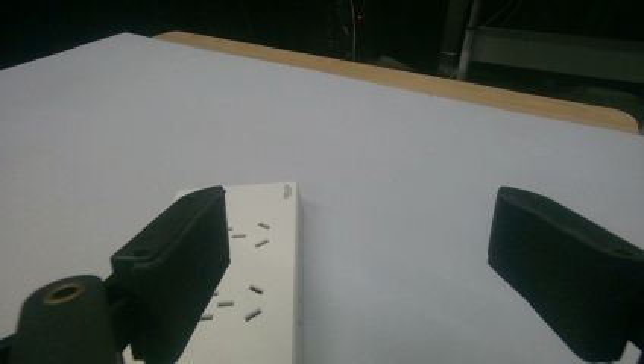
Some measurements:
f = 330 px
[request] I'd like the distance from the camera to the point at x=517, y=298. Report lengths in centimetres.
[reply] 19.3cm.
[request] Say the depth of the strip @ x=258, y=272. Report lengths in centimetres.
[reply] 18.2cm.
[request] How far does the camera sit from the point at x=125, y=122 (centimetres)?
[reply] 36.9cm.
